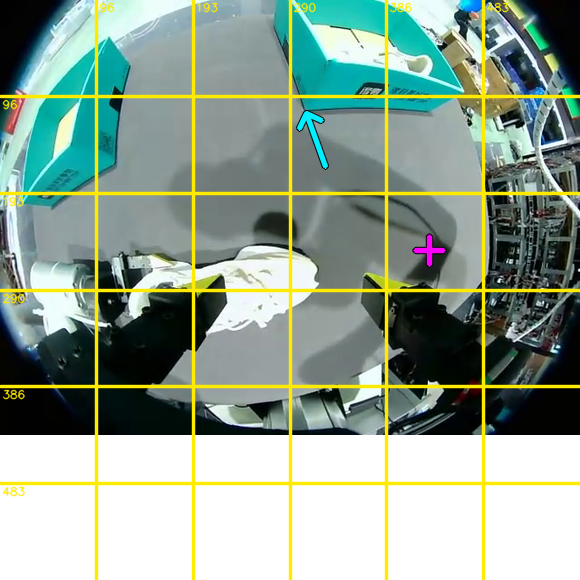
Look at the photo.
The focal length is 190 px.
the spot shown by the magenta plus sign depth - 36.1 cm
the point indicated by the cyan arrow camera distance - 32.3 cm
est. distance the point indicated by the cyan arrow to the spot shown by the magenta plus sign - 40.2 cm
